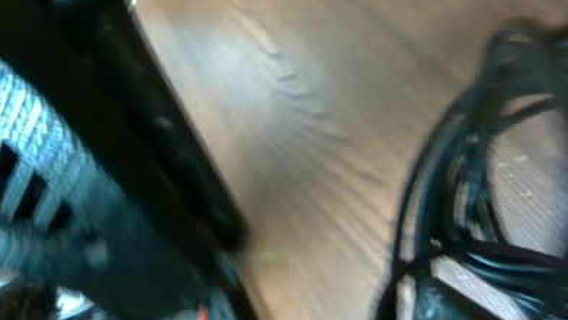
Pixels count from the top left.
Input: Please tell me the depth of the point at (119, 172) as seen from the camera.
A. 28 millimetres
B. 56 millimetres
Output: B
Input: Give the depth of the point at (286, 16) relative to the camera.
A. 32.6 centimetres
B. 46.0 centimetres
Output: B
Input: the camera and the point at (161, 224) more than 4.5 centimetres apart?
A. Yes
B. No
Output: A
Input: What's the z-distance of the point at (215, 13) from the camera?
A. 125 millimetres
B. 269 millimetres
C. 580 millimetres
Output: C
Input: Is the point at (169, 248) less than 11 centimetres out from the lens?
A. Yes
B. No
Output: A
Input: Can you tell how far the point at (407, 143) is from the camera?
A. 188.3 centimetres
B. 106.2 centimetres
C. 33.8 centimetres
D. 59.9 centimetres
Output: C
